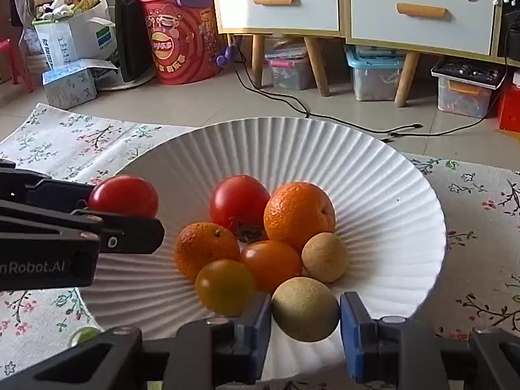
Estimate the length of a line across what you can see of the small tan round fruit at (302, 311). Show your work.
Actual size ≈ 2.0 cm
Endpoints: (283, 331), (327, 287)
Size in pixels = √((327 − 283)² + (331 − 287)²) = 62 px
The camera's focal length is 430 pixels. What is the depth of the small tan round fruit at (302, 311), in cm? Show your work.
Depth = focal length × actual size ÷ size in pixels = 430 × 2.0 ÷ 62 = 13.9 cm
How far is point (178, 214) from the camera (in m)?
0.268
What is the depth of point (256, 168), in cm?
29.7
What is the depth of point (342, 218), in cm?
26.3
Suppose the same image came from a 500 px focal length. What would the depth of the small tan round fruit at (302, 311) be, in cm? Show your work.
Depth = focal length × actual size ÷ size in pixels = 500 × 2.0 ÷ 62 = 16.1 cm
